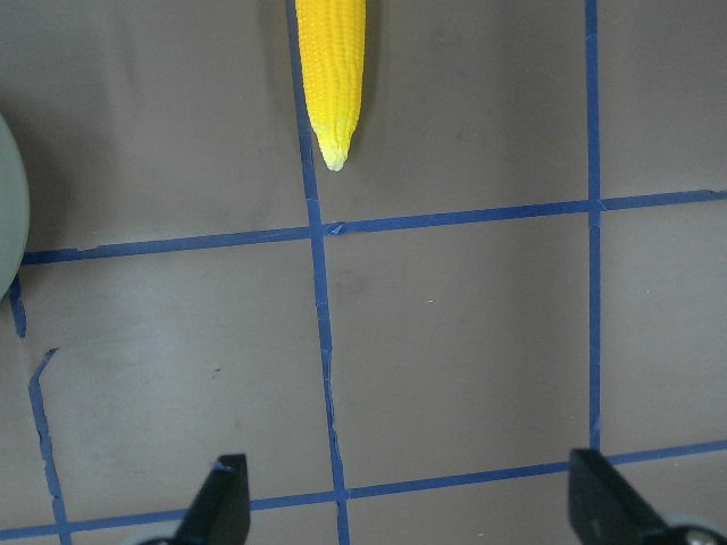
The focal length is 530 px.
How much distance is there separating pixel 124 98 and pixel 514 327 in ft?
1.207

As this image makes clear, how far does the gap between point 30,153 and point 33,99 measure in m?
0.041

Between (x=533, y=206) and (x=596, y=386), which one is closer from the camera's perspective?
(x=533, y=206)

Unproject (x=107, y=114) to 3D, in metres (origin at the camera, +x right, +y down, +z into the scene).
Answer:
(-0.198, -0.123, 0.405)

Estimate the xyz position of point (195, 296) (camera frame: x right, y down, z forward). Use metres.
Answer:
(-0.139, 0.018, 0.434)

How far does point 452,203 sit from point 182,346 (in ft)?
0.835

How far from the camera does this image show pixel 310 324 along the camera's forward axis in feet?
1.462

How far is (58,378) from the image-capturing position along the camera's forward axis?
43.6 centimetres

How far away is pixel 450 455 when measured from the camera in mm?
476

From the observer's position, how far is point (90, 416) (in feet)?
1.455

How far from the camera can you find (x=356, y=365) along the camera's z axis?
0.455 meters

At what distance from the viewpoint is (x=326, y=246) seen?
0.435m

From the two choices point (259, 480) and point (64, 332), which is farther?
point (259, 480)

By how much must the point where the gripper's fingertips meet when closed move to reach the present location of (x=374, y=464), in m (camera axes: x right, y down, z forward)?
(-0.004, 0.113, 0.311)

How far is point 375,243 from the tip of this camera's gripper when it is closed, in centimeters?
29.0

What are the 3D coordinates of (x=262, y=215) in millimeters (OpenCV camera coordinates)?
(-83, -48, 427)

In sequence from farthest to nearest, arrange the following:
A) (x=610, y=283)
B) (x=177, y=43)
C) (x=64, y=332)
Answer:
(x=610, y=283)
(x=64, y=332)
(x=177, y=43)

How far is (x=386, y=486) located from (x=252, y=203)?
0.277m

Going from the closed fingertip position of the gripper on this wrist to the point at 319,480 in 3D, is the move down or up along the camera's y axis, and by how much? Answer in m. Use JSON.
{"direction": "down", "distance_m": 0.126}

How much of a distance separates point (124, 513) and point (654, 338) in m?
0.495

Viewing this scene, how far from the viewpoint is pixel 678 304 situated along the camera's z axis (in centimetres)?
47.0

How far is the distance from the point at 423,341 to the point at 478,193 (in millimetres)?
134

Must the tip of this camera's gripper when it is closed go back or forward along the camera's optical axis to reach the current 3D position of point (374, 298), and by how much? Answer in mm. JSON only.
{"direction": "forward", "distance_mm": 286}

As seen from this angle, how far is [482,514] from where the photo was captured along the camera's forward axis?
19.26 inches

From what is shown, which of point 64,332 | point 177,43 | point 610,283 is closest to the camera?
point 177,43

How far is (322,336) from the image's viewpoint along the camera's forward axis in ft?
1.470

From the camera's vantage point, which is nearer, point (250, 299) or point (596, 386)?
point (250, 299)
